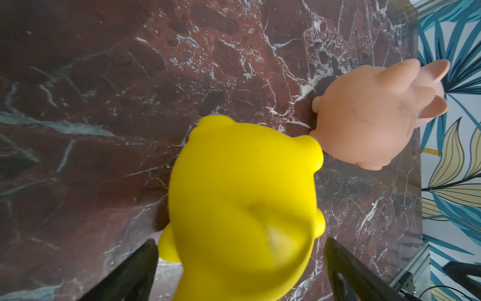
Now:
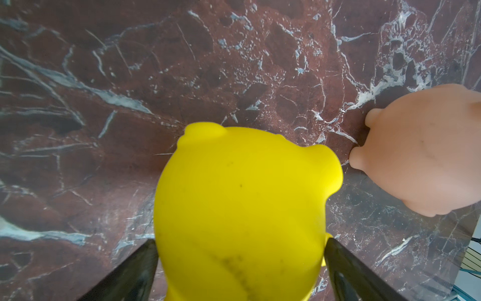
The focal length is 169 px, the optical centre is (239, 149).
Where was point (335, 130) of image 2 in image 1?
[290, 120]
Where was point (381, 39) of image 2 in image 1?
[305, 42]
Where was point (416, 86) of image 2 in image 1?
[342, 74]
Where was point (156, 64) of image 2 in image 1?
[111, 88]
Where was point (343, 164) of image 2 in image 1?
hidden
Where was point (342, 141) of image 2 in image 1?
[299, 129]
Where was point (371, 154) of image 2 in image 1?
[323, 133]
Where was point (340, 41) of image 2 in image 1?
[274, 48]
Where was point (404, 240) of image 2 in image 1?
[373, 204]
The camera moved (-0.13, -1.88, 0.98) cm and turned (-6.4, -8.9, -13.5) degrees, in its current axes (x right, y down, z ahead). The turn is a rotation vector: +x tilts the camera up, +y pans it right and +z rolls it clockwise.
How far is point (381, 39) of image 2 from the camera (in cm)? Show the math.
In image 1: (305, 42)
Lens distortion: small, but non-square pixels can throw off triangulation
Depth by eye ≈ 20.2 cm
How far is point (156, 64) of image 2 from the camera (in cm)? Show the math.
In image 1: (111, 88)
Lens distortion: small, but non-square pixels can throw off triangulation
Depth by eye ≈ 12.5 cm
